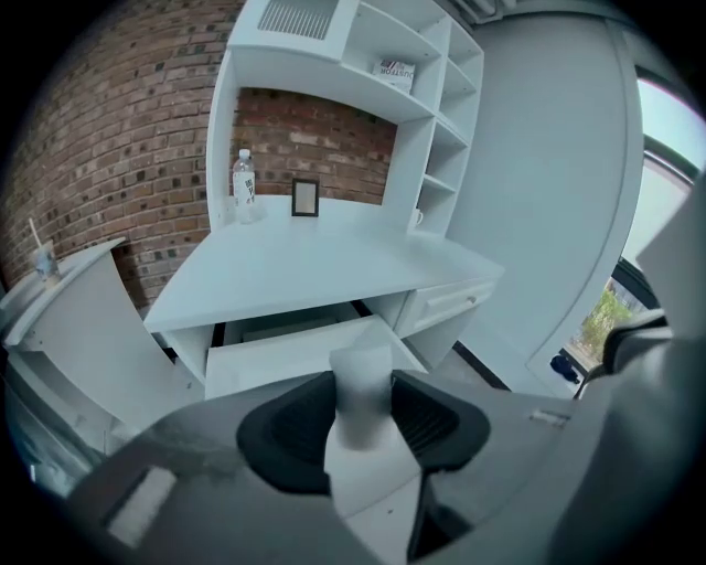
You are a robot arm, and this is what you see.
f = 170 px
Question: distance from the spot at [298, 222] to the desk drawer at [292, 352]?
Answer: 0.431 m

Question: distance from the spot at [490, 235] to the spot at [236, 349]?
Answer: 1.232 m

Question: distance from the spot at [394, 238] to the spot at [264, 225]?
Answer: 0.415 m

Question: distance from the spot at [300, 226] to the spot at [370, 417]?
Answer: 0.515 m

